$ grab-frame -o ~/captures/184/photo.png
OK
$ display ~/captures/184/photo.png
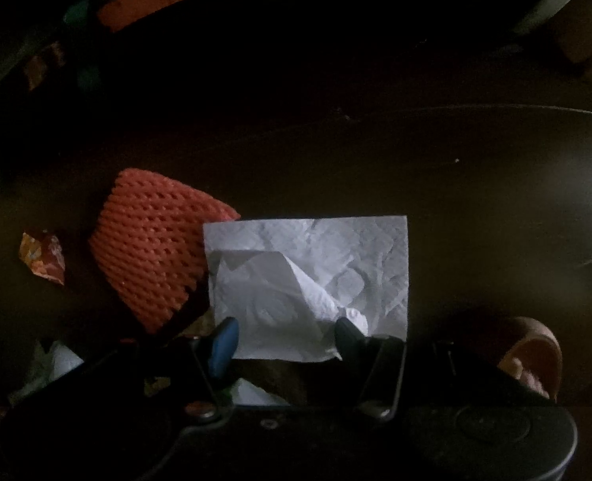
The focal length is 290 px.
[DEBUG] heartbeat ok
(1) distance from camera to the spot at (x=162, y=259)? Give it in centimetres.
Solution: 15.3
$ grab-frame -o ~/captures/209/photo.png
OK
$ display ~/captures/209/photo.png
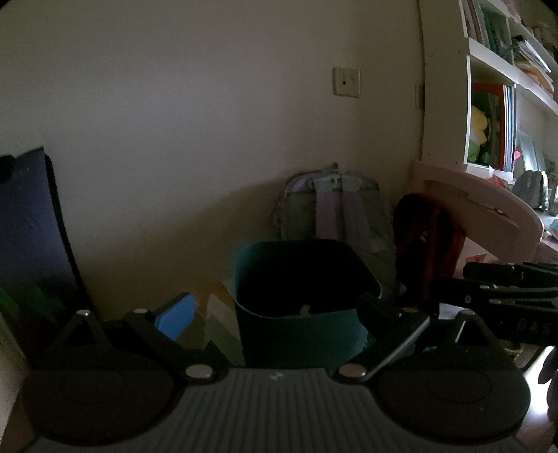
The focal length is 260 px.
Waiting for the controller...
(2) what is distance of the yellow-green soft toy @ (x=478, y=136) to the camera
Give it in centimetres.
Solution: 56.8
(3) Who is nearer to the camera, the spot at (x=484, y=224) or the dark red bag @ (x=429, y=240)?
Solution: spot at (x=484, y=224)
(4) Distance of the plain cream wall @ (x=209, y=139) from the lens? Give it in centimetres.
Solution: 64.8
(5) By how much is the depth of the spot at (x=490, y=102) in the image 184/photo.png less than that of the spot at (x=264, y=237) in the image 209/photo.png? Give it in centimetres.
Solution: 63.2
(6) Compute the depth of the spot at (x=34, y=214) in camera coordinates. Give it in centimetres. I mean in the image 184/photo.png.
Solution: 18.8
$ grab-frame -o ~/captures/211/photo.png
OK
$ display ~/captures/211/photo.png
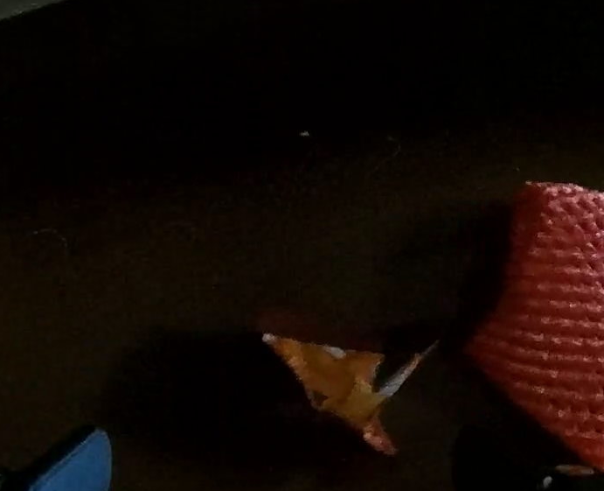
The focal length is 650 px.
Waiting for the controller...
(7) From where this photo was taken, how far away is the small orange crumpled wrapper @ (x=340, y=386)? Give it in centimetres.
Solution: 19.0
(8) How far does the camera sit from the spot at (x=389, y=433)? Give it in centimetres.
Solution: 22.2
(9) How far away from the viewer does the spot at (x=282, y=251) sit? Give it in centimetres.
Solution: 22.8
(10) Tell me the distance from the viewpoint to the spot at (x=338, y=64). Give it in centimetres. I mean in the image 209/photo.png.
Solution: 61.2
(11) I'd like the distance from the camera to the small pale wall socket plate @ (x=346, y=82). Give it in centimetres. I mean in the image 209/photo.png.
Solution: 63.5
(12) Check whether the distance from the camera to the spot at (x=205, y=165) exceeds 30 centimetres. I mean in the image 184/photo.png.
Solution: No.
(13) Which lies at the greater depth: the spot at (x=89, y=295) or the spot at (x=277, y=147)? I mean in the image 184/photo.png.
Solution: spot at (x=89, y=295)
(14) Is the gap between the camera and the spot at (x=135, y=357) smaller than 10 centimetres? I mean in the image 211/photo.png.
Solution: No.
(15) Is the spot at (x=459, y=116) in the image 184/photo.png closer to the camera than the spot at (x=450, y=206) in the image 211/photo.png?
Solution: Yes.
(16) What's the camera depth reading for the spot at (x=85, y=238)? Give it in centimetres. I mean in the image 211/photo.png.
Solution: 21.8
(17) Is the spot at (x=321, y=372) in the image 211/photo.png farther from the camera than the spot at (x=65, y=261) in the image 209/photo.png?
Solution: No.
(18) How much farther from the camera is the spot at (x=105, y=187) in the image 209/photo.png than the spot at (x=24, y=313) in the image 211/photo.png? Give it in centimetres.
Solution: 42.9
